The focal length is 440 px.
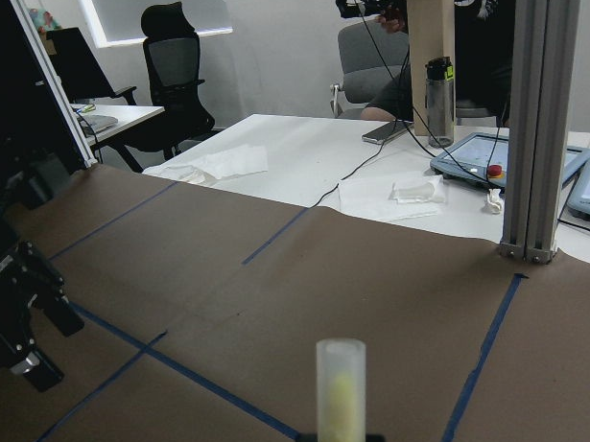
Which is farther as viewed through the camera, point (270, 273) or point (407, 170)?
point (407, 170)

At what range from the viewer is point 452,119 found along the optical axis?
1.21m

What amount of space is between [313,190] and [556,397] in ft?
2.56

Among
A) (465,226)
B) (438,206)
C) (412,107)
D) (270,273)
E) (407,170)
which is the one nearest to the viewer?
(270,273)

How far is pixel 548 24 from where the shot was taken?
0.47m

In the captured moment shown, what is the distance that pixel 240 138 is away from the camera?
1.60 meters

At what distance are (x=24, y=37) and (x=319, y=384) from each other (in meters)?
1.35

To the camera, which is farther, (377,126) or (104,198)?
(377,126)

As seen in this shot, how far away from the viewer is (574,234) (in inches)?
31.37

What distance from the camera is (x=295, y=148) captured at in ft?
4.65

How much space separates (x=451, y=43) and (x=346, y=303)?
89.4cm

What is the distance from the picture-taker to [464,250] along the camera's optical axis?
0.66 m

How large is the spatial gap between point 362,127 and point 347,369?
1.38 metres

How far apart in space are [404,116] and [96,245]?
1000 millimetres

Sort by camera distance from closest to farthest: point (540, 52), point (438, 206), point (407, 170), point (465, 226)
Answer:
point (540, 52) < point (465, 226) < point (438, 206) < point (407, 170)

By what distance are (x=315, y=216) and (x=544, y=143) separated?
408 millimetres

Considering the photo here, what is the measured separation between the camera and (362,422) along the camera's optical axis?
13.6 cm

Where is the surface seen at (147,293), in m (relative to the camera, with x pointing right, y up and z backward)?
(-0.242, -0.120, -0.729)

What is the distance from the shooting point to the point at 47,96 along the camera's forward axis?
4.019 ft

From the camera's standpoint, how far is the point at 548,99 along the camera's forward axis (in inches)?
19.96

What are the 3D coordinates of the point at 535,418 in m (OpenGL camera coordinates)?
(0.235, -0.193, -0.428)

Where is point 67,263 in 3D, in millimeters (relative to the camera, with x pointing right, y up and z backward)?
(-443, -82, -866)

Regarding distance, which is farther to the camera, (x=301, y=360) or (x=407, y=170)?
(x=407, y=170)
